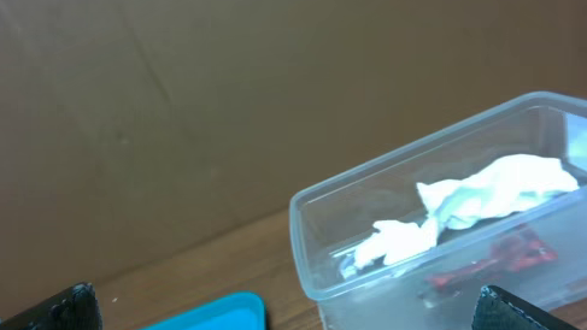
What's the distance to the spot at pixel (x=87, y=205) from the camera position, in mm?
663 mm.
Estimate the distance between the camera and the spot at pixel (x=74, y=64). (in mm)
573 mm.
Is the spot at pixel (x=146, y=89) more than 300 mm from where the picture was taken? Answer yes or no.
Yes.
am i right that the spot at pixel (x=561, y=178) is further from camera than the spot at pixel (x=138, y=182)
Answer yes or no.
No.
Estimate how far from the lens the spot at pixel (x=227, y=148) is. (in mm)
640 mm.
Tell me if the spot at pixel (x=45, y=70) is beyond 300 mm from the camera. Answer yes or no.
Yes.
